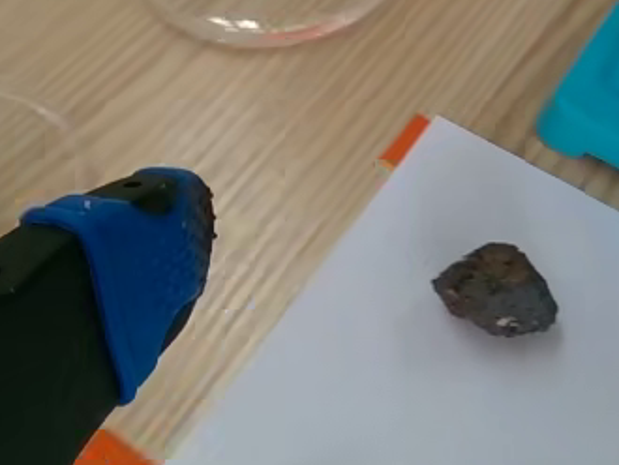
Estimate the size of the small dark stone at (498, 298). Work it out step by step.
Actual size ≈ 2.3 cm
Edges: (468, 253), (522, 334)
Size in the image = √((522 − 468)² + (334 − 253)²) = 97 px
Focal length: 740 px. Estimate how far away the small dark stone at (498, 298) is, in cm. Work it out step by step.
Depth = focal length × actual size / size in the image = 740 × 2.3 / 97 = 17.5 cm
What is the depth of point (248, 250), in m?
0.191
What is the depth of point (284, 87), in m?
0.218
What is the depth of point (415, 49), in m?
0.226
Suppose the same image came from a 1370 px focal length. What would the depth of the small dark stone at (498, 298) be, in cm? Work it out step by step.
Depth = focal length × actual size / size in the image = 1370 × 2.3 / 97 = 32.5 cm
